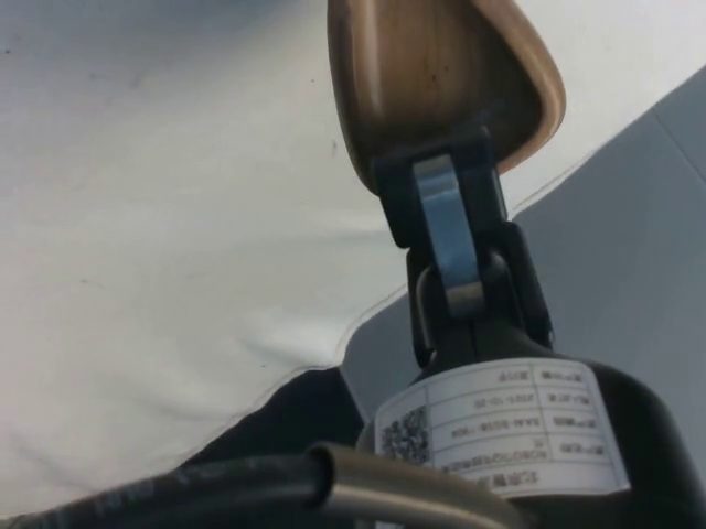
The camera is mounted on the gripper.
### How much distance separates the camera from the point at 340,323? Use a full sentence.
The distance from the camera to the point at 340,323 comes out to 66.5 centimetres.

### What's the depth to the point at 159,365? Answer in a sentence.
The camera sees the point at 159,365 at a depth of 55.1 centimetres.

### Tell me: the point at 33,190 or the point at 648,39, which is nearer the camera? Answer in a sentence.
Of the point at 33,190 and the point at 648,39, the camera is closer to the point at 33,190.

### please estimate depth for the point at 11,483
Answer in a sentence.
From the lens, the point at 11,483 is about 63.0 centimetres away.

